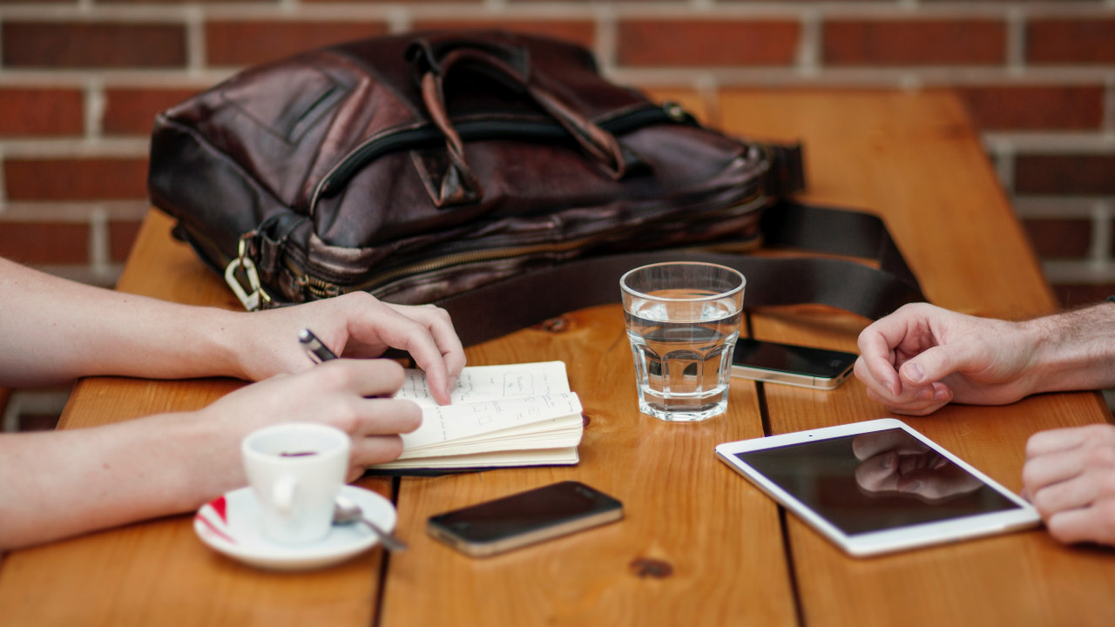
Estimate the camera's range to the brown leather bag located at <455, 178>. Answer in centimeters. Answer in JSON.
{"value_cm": 122.6}
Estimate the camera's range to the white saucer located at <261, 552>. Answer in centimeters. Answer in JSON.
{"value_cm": 88.5}
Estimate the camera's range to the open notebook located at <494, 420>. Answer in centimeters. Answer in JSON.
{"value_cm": 101.9}
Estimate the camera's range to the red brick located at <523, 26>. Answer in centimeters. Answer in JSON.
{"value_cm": 195.2}
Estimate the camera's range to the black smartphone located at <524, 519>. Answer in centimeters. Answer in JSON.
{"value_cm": 94.2}
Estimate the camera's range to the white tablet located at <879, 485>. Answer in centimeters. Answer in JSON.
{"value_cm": 97.9}
